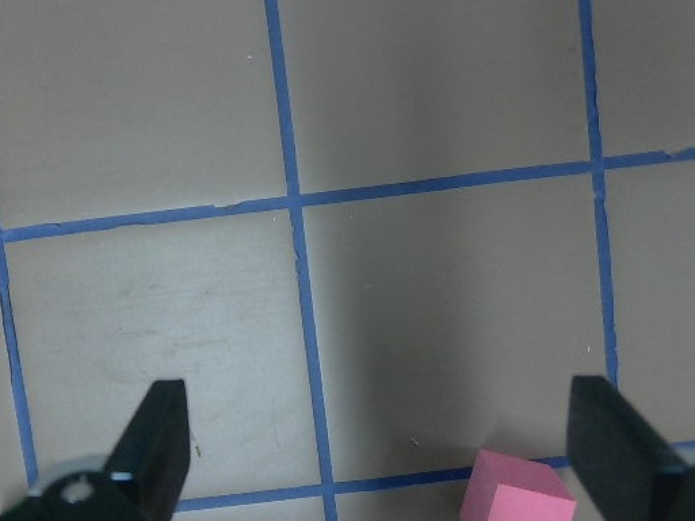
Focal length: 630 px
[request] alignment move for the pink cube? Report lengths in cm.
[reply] 11.6 centimetres right and 20.9 centimetres down
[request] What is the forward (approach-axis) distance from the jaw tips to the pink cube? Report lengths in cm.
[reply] approx. 25.9 centimetres
